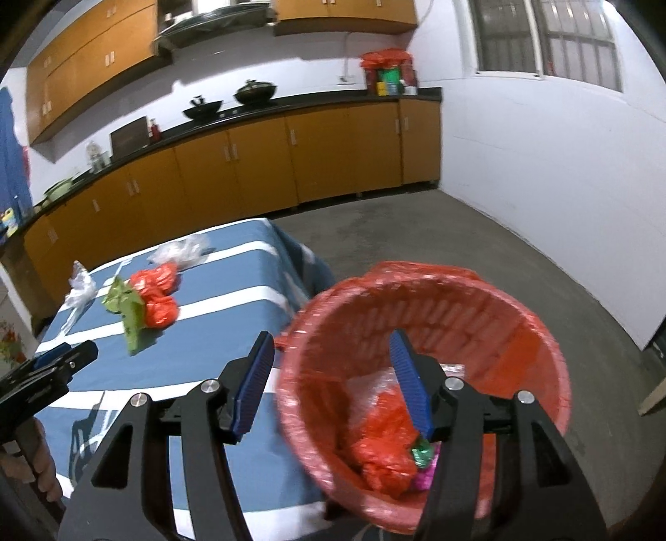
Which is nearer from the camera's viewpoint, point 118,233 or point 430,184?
point 118,233

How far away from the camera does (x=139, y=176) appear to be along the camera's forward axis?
130.0 centimetres

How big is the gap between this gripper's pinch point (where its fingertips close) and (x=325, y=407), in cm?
12.0

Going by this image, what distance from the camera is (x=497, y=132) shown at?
115.7cm

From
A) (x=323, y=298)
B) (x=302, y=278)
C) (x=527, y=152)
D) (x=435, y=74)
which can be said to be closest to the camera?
(x=323, y=298)

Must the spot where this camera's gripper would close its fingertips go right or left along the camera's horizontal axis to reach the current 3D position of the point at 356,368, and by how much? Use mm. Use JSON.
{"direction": "right", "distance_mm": 29}

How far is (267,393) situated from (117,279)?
35.6 cm

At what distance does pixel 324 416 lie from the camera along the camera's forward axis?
0.200m

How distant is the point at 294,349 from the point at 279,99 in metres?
2.156

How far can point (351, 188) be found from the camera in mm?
1781

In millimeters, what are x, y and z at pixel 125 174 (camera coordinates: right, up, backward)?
(-1434, 666, -1254)

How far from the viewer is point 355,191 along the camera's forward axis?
180.7cm

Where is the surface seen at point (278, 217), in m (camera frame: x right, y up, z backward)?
(-0.391, 0.382, -1.789)

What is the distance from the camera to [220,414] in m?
0.063

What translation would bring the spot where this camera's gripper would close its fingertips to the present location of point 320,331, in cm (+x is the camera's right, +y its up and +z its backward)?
(-1.4, -2.5, -12.8)

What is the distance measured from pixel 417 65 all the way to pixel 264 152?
4.958ft

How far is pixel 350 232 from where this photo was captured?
148.6cm

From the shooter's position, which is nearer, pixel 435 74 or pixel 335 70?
pixel 435 74

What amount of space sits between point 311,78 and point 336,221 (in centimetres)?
131.6

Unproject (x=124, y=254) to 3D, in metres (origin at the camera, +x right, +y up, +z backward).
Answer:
(-1.649, 0.126, -1.540)

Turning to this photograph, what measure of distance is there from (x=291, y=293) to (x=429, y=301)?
0.203m

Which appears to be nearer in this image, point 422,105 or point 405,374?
point 405,374

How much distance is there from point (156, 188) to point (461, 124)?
2164 millimetres

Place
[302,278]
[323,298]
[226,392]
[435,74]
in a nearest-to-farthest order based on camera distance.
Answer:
1. [226,392]
2. [323,298]
3. [302,278]
4. [435,74]

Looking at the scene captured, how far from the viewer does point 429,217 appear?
1.541 m

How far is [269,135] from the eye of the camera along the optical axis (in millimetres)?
1437

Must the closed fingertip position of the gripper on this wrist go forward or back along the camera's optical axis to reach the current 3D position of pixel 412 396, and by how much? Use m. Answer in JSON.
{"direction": "back", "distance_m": 0.050}
